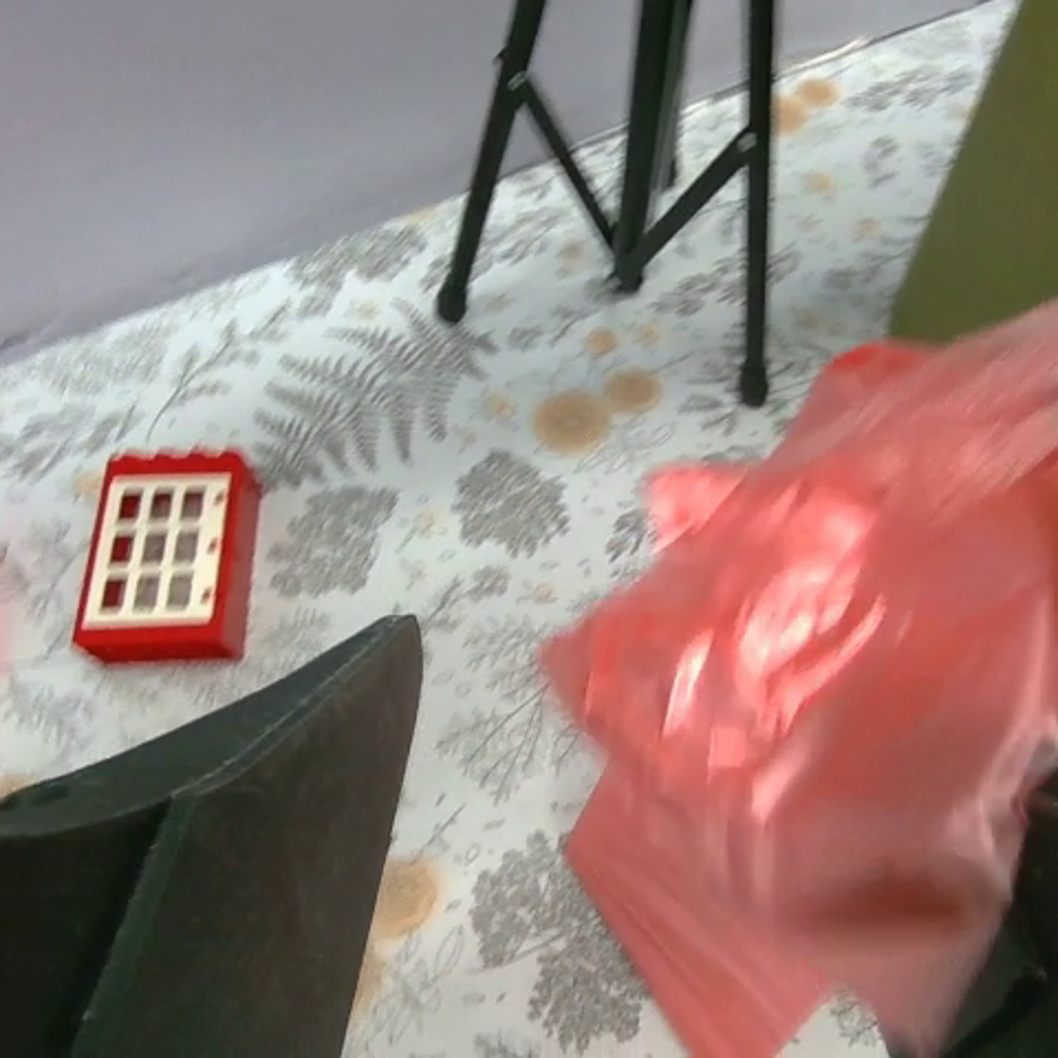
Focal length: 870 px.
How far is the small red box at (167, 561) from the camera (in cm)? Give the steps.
Real span ≈ 9.9 cm
Endpoints: (156, 660), (179, 455)
Span in pixels = √((179 − 156)² + (660 − 455)²) = 206 px
Depth = focal length × real span / span in pixels = 870 × 9.9 / 206 = 41.8 cm
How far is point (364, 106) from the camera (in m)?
0.478
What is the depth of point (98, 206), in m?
0.440
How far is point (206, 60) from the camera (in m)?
0.414
